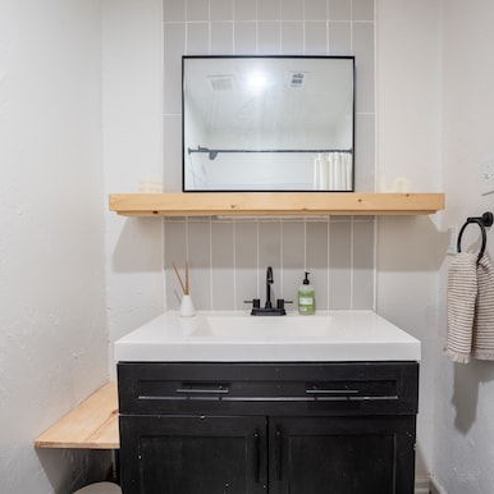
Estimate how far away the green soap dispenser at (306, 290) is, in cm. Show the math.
Endpoints: (305, 271), (307, 315)
Physical size ≈ 17.7 cm
Apparent size = sqrt((307 - 305)^2 + (315 - 271)^2) = 44 px
Focal length ≈ 330 px
Depth = focal length * physical size / apparent size = 330 * 17.7 / 44 = 132.8 cm
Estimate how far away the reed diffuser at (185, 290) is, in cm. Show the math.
Endpoints: (185, 262), (192, 316)
Physical size ≈ 22.2 cm
Apparent size = sqrt((192 - 185)^2 + (316 - 262)^2) = 54 px
Depth = focal length * physical size / apparent size = 330 * 22.2 / 54 = 135.7 cm
